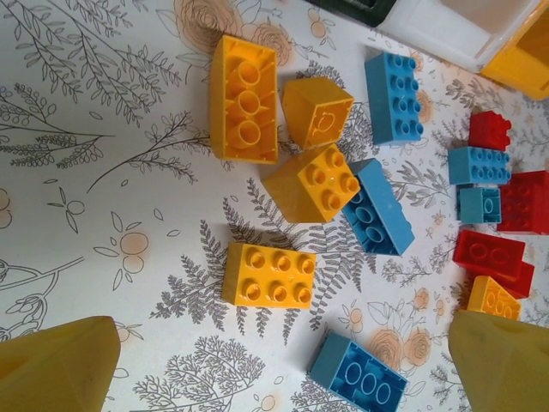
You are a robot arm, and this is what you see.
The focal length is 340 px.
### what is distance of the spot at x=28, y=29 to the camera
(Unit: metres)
0.145

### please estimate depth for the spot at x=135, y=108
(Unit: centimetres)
16.6

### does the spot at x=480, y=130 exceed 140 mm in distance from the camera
Yep.

